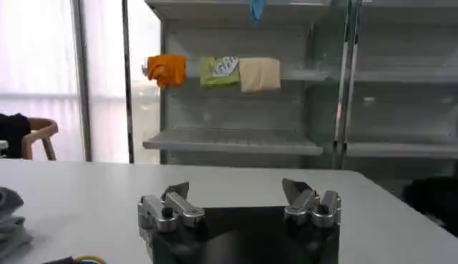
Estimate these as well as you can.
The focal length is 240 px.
Q: Can the hand, opened 0.1 m, get around the cloth at pixel (260, 69)? True or false?
A: false
